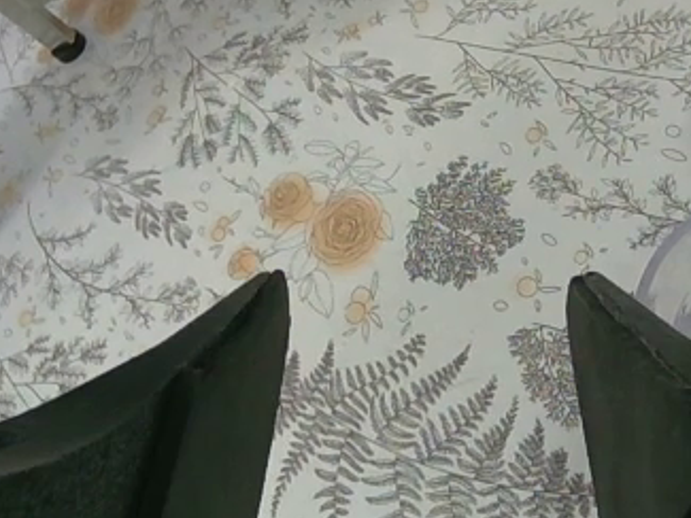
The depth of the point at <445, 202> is 38.1 cm.
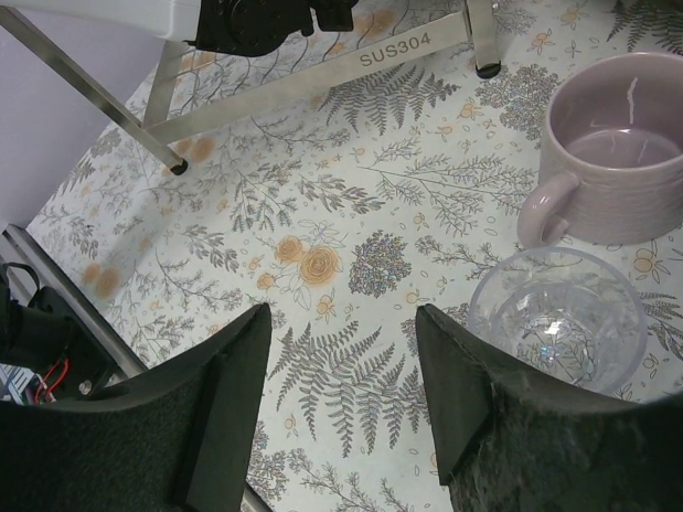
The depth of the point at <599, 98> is 29.1 cm.
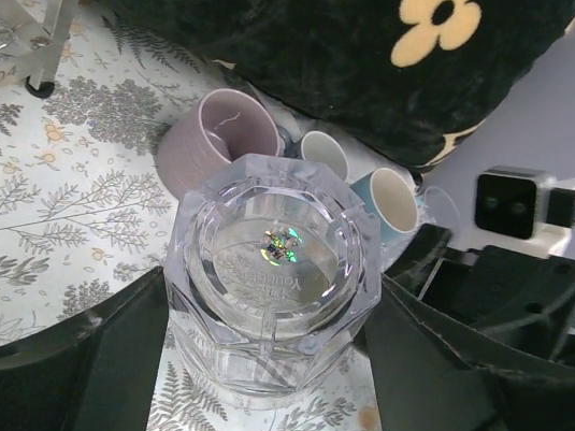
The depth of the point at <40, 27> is 31.6 cm.
